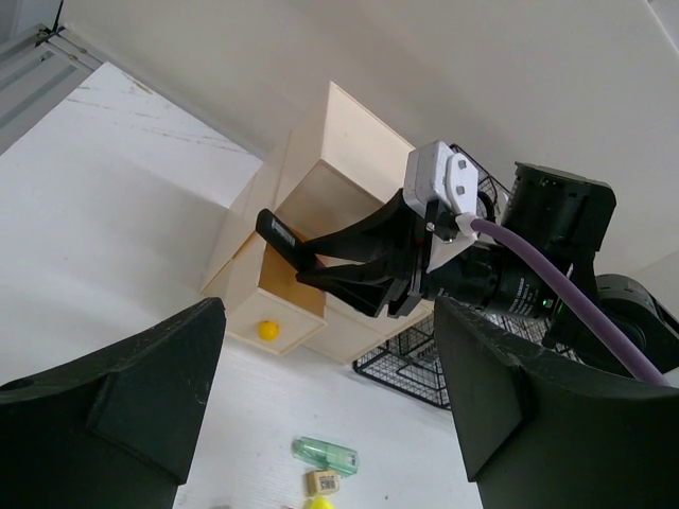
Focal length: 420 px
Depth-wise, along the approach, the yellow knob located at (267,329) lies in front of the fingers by 10 cm.
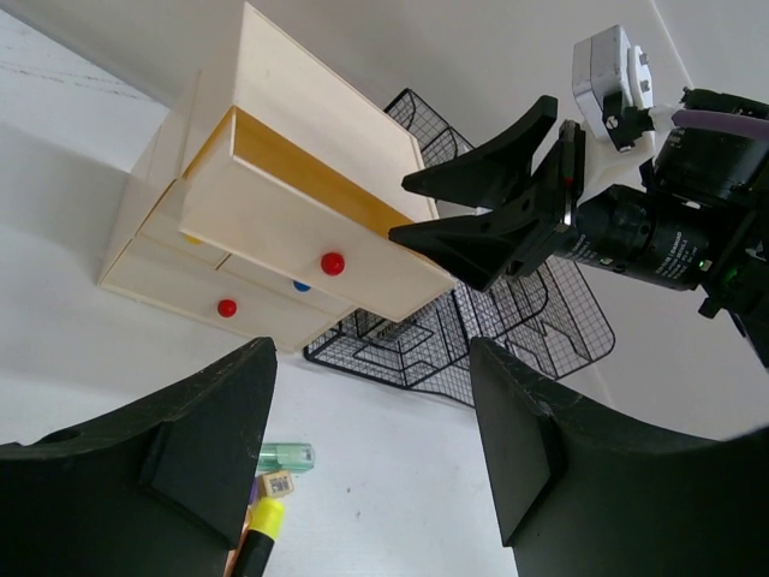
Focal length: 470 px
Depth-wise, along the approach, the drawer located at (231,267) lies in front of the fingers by 22 cm.
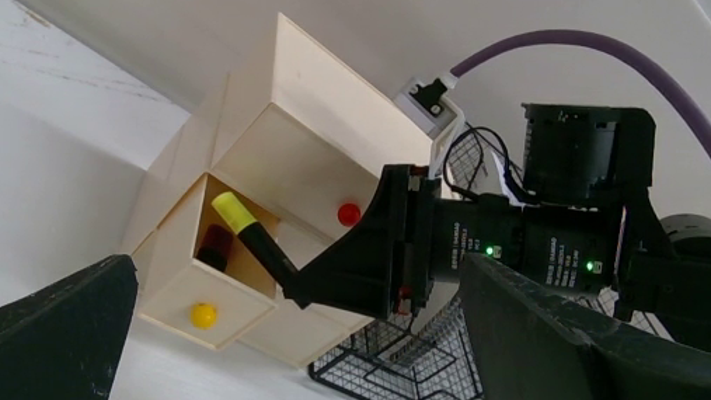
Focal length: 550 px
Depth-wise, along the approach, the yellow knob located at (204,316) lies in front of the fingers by 10 cm.
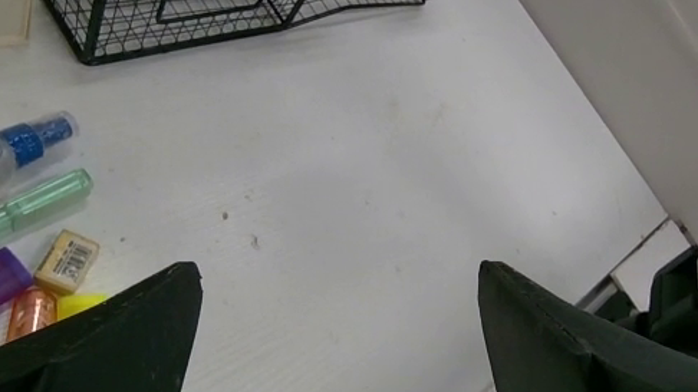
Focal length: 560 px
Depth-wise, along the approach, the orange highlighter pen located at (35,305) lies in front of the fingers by 7 cm.
